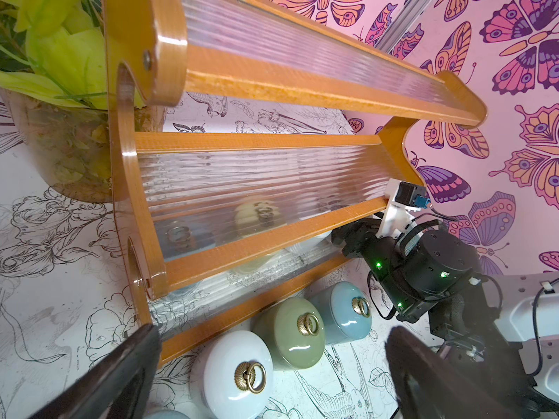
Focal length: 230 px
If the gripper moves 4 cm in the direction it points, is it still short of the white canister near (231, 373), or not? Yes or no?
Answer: Yes
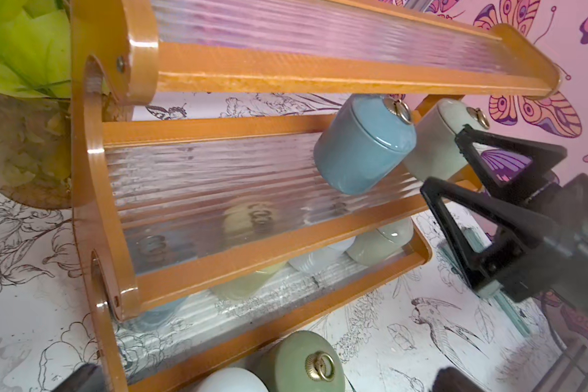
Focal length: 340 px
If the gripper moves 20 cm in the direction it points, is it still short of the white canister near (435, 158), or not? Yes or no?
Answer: Yes
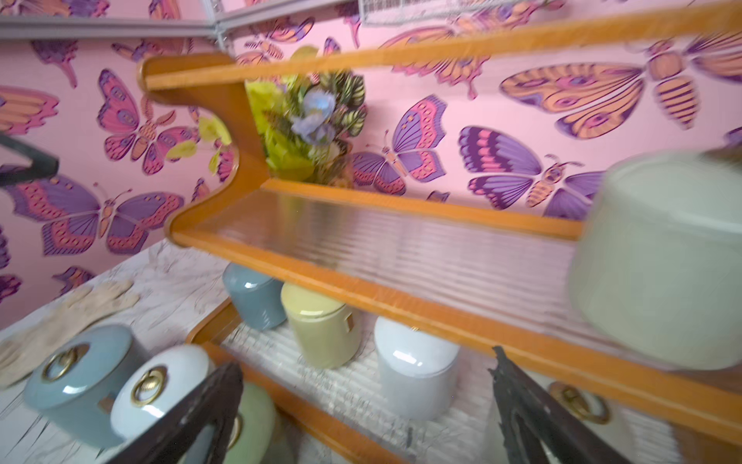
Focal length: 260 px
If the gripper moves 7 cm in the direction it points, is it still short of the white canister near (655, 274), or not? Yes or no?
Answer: No
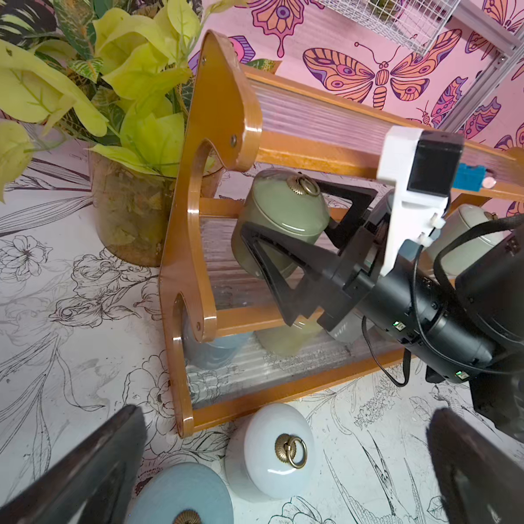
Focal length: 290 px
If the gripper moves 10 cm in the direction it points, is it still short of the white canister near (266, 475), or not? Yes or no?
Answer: No
